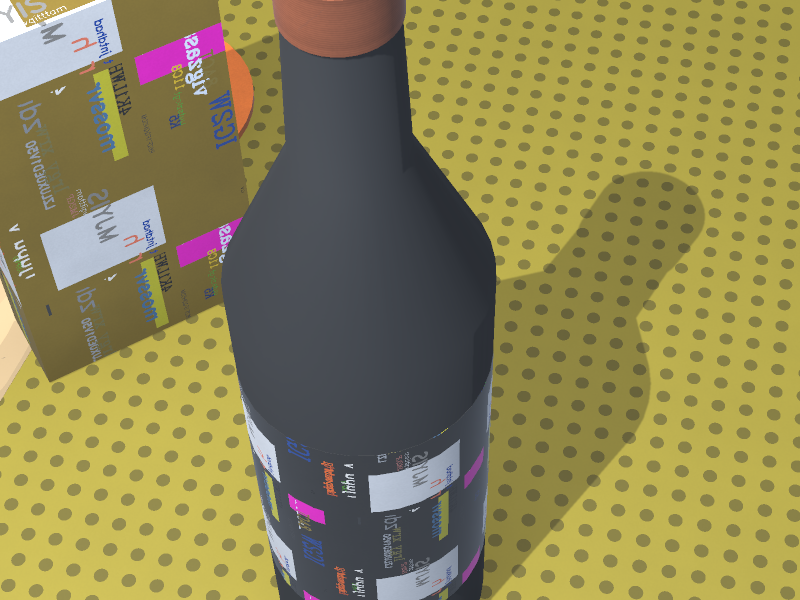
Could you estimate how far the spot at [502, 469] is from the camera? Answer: around 61.9 centimeters
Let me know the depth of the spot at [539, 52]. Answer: around 75.0 centimeters
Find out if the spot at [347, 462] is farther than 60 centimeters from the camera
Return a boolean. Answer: false
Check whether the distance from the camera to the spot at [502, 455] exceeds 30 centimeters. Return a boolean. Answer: true
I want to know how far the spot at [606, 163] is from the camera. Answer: around 70.9 centimeters
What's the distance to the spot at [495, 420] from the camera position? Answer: around 63.2 centimeters
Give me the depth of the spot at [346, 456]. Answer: around 45.1 centimeters
